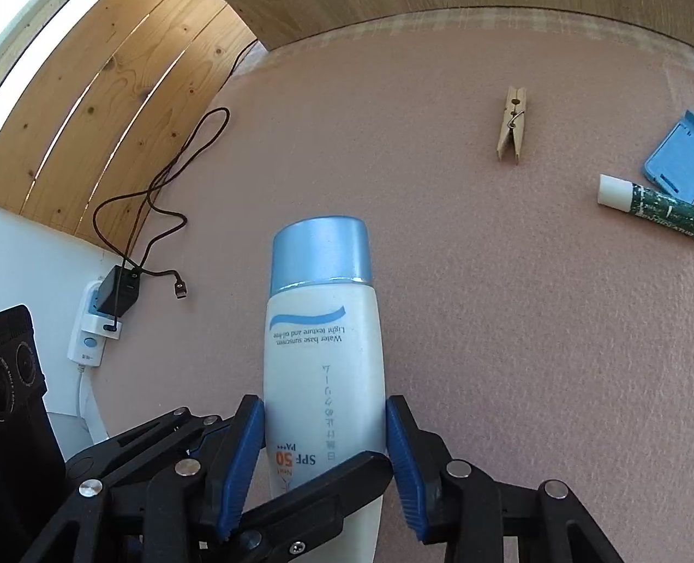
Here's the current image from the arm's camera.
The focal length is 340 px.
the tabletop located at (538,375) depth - 0.132 m
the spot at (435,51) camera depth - 0.234 m
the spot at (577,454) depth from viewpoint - 0.109 m
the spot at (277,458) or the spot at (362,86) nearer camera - the spot at (277,458)
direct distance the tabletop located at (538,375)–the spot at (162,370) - 0.312 m
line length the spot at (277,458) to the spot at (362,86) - 0.287 m
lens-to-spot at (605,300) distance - 0.124 m
